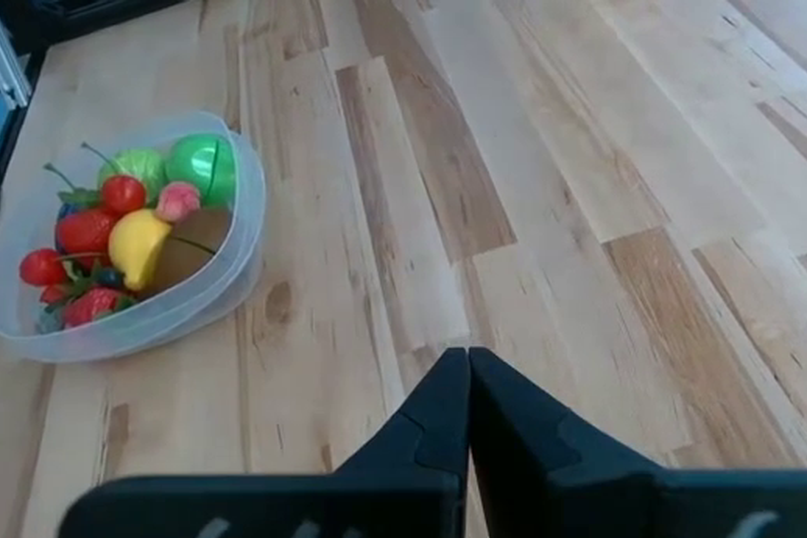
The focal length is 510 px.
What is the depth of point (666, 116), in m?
0.345
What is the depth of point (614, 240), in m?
0.299
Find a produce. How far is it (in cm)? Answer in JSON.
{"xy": [139, 234], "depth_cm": 30.6}
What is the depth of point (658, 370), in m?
0.255
